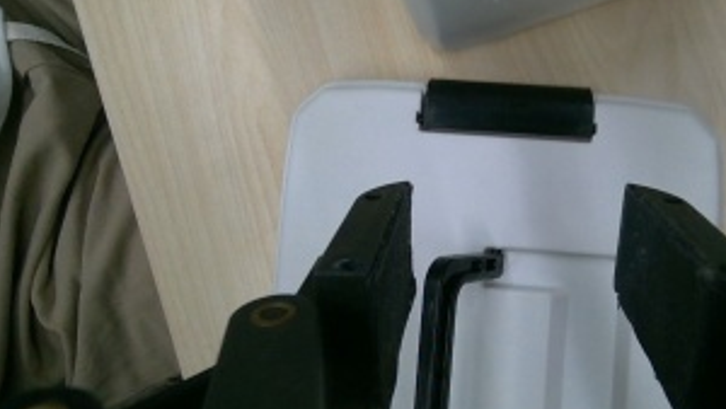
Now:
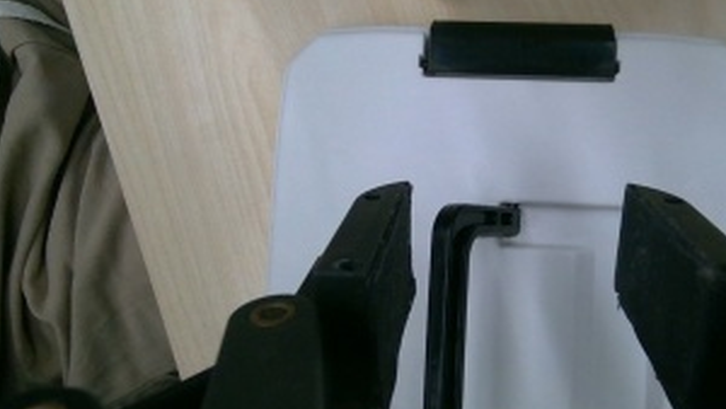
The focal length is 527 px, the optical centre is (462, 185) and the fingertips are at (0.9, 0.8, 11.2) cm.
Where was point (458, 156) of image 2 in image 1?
[448, 206]
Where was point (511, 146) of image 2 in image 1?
[498, 198]
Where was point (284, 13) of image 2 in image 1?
[291, 60]
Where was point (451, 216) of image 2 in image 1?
[441, 268]
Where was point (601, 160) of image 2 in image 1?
[579, 211]
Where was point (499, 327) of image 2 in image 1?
[481, 364]
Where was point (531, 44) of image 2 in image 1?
[518, 106]
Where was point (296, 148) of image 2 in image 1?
[302, 192]
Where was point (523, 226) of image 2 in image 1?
[506, 268]
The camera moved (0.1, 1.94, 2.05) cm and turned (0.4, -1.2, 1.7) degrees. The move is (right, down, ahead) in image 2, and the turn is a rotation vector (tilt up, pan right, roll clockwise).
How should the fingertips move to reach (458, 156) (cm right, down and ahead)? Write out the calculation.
In image 1: (448, 206)
Lens distortion: small
Without the rotation = (448, 206) rotated by (-0.4, 1.2, -1.7) degrees = (460, 210)
Parallax in y = 210 - 156 = 54 px
Pixels from centre = 210 - 185 = 25 px
Depth = (focal length * move down - pixels from centre * move ahead) / parallax = (527 * 1.94 - 25 * 2.05) / 54 = (1022.38 - 51.25) / 54 = 971.13 / 54 = 18.0 cm
Right of the camera = (x - centre x) * depth / focal length = (458 - 462) * 18.0 / 527 = -0.1 cm
Down from the camera = (y - centre y) * depth / focal length = (156 - 185) * 18.0 / 527 = -1.0 cm
Offset = (right, down, depth) - fingertips = (-0.1, -1.0, 18.0) - (0.9, 0.8, 11.2) = (-1.0, -1.8, 6.8) cm
Between the fingers? no
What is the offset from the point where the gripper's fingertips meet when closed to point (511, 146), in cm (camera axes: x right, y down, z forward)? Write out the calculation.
In image 1: (498, 198)
Lens distortion: small
Without the rotation = (498, 198) rotated by (-0.4, 1.2, -1.7) degrees = (510, 200)
Parallax in y = 200 - 146 = 54 px
Pixels from centre = 200 - 185 = 15 px
Depth = (focal length * move down - pixels from centre * move ahead) / parallax = (527 * 1.94 - 15 * 2.05) / 54 = (1022.38 - 30.75) / 54 = 991.63 / 54 = 18.4 cm
Right of the camera = (x - centre x) * depth / focal length = (511 - 462) * 18.4 / 527 = 1.7 cm
Down from the camera = (y - centre y) * depth / focal length = (146 - 185) * 18.4 / 527 = -1.4 cm
Offset = (right, down, depth) - fingertips = (1.7, -1.4, 18.4) - (0.9, 0.8, 11.2) = (0.8, -2.2, 7.2) cm
Between the fingers? no
